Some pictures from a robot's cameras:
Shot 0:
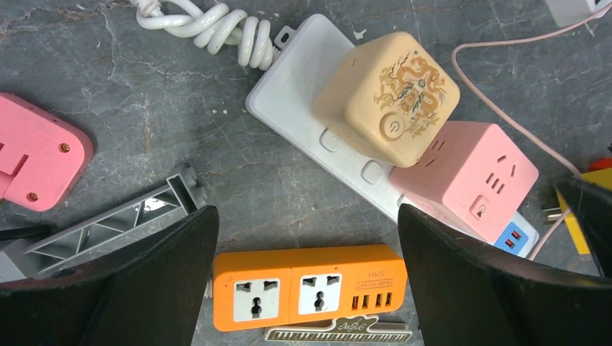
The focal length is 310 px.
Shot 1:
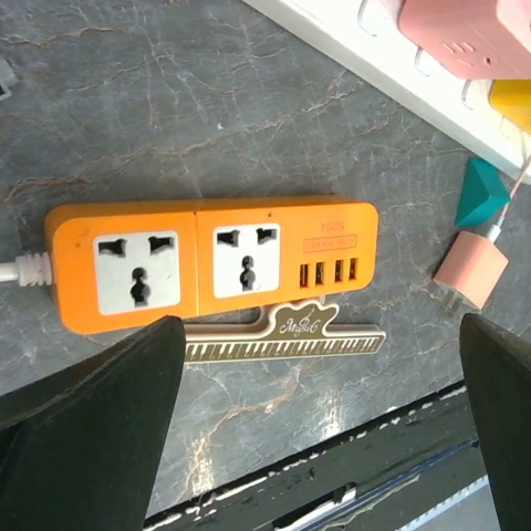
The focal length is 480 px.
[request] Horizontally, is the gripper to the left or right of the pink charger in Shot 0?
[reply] right
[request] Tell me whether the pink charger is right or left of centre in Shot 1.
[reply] right
